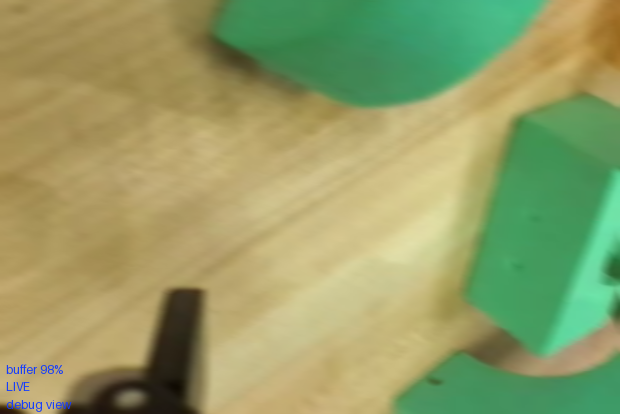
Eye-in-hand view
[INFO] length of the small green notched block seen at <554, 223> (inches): 3
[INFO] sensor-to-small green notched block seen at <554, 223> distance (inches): 10
